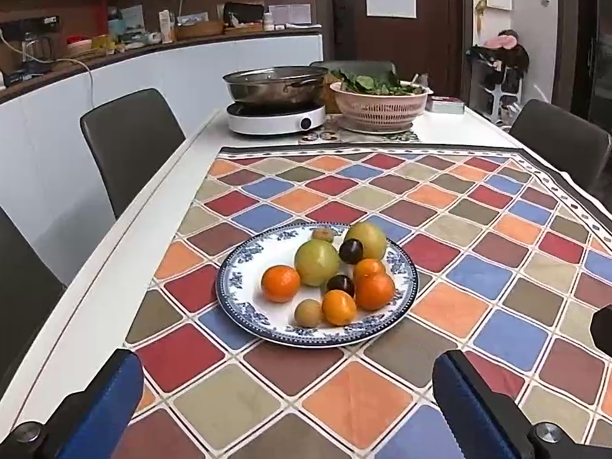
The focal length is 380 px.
Tell me if one of the fruits would slide into a 0.06 m opening without touching the sides.
Yes.
